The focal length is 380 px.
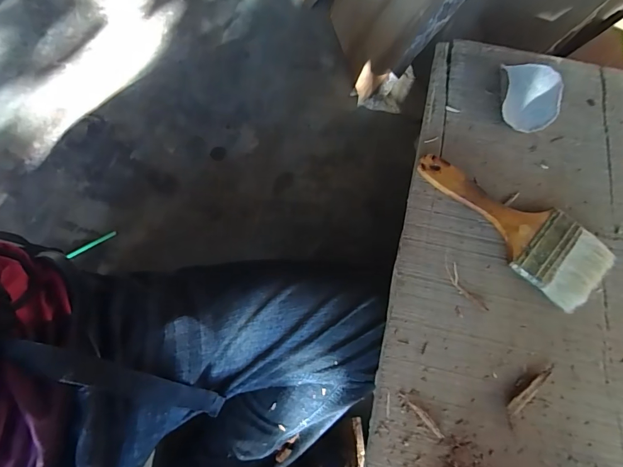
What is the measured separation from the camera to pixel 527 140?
15.61 inches

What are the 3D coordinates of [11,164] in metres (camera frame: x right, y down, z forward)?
(-0.583, -0.134, 0.743)

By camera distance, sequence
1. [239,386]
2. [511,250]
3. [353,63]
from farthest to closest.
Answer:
1. [353,63]
2. [239,386]
3. [511,250]

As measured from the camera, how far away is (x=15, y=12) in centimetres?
88.7

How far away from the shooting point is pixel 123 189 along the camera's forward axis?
72.9 cm

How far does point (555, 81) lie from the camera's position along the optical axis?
40.1 cm

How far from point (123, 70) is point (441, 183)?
76.3 centimetres

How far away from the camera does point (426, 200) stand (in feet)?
1.23

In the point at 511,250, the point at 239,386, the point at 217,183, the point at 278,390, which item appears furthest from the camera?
the point at 217,183

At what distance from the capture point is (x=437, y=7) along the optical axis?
624mm

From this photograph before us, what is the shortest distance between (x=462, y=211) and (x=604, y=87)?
0.750 feet

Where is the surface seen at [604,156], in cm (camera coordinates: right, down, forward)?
(30.0, -7.8, 39.0)

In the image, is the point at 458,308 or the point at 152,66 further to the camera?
the point at 152,66

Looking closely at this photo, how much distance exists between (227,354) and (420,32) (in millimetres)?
605

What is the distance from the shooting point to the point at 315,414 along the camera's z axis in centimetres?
45.9

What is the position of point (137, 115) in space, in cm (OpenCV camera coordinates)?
(-35.9, -24.5, 78.9)

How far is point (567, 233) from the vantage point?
34.9cm

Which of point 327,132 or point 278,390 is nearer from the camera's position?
point 278,390

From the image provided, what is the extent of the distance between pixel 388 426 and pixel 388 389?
0.03 m

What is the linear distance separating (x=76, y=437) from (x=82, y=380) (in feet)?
0.15

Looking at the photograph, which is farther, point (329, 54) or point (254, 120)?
point (329, 54)

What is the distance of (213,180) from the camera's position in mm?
724

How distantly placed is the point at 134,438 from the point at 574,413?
0.39 m
